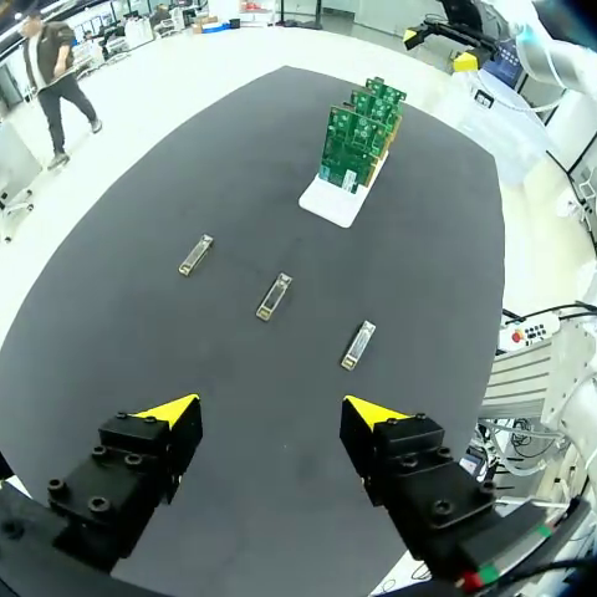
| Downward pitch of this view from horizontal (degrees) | 68 |
